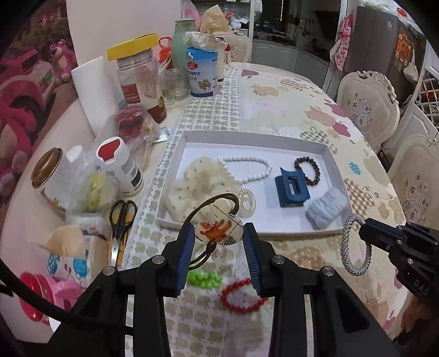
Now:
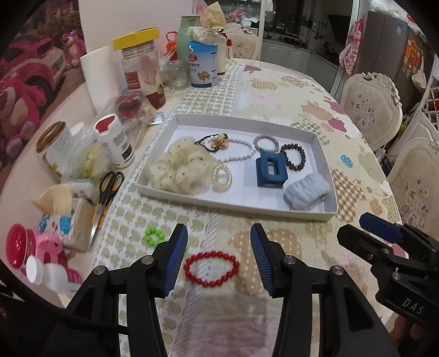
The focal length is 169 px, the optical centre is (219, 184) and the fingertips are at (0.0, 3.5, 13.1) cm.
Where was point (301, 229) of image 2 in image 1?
[323, 244]
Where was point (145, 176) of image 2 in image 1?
[165, 207]
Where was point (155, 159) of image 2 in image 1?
[171, 187]
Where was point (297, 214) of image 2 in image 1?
[322, 233]
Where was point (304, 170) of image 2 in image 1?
[320, 185]
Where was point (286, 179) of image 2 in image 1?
[307, 197]
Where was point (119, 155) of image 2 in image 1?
[128, 182]
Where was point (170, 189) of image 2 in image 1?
[193, 220]
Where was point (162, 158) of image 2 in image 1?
[178, 185]
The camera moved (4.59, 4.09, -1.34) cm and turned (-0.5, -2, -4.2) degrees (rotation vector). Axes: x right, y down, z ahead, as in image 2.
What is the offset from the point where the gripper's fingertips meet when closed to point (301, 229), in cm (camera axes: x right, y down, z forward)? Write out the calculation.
Same point in image 1: (323, 244)
Lens distortion: too large to triangulate
Depth by eye ≈ 24.5 cm
Right of the camera ≈ 13.4 cm
Down from the camera ≈ 7.3 cm
From the fingertips = (right, down, depth) − fingertips = (13.4, 7.3, 24.5) − (0.0, 3.5, 13.1) = (13.4, 3.8, 11.4) cm
If I closed now, would that point be between the fingertips? no
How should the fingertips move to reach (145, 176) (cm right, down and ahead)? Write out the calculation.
Same point in image 1: (165, 207)
Lens distortion: small
With the camera's turn undone = (165, 207) rotated by (0.5, 2, 4.2) degrees = (170, 202)
Shift in y = 202 − 176 = 26 px
Pixels from centre = 202 − 184 = 18 px
Depth = (focal length × move down − pixels from centre × move ahead) / shift = (169 × 4.09 − 18 × (-1.34)) / 26 = (691.21 − (-24.12)) / 26 = 715.33 / 26 = 27.5 cm
Right of the camera ≈ -12.8 cm
Down from the camera ≈ -1.3 cm
From the fingertips = (right, down, depth) − fingertips = (-12.8, -1.3, 27.5) − (0.0, 3.5, 13.1) = (-12.8, -4.8, 14.4) cm
If I closed now, would that point be between the fingertips? no
